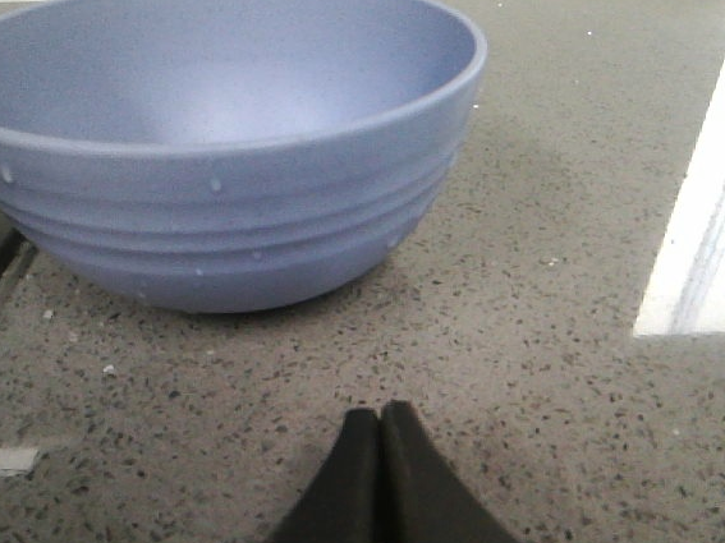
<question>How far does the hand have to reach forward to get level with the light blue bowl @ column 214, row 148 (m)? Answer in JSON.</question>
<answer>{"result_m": 0.024}</answer>
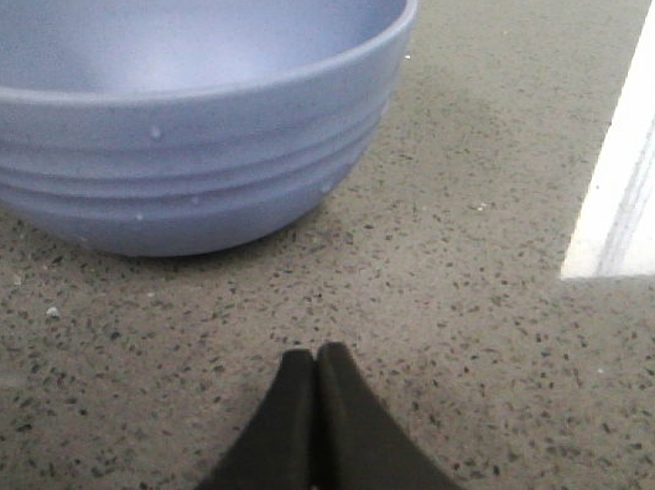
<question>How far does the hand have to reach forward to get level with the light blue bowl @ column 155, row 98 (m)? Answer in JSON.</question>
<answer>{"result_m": 0.024}</answer>
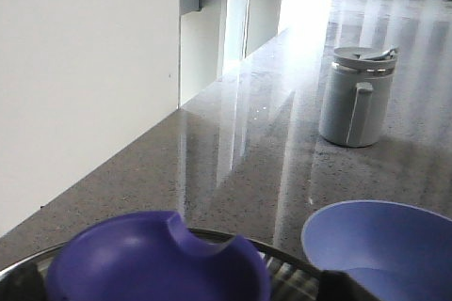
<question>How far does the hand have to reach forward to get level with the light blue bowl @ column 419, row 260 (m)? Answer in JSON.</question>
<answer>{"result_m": 0.243}</answer>
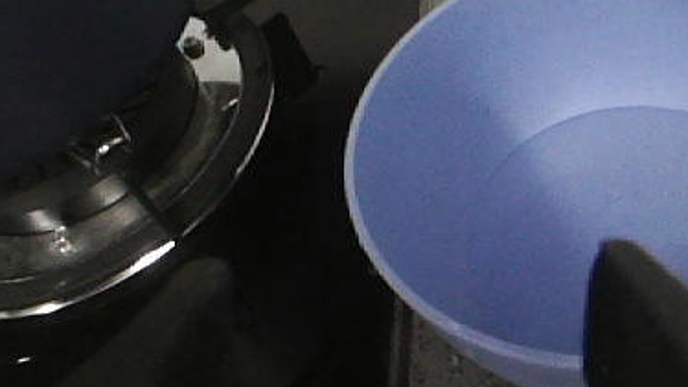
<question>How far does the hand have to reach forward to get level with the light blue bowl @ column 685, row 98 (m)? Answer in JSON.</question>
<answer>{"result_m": 0.187}</answer>
